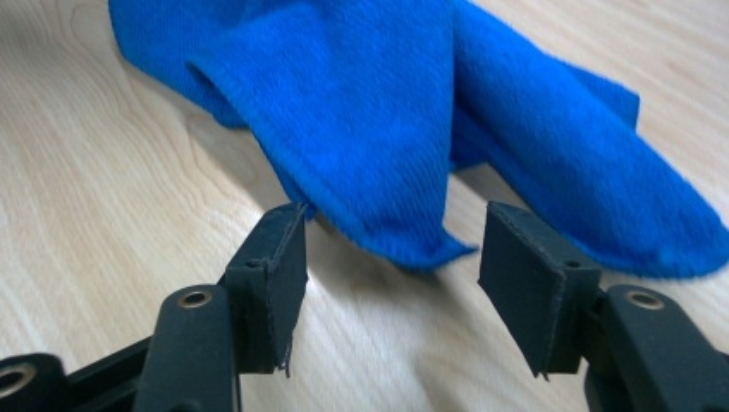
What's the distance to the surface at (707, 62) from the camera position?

21.5 centimetres

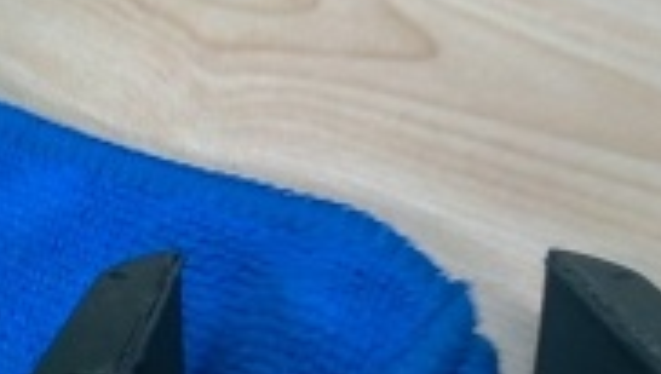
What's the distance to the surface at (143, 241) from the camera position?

10.4 centimetres

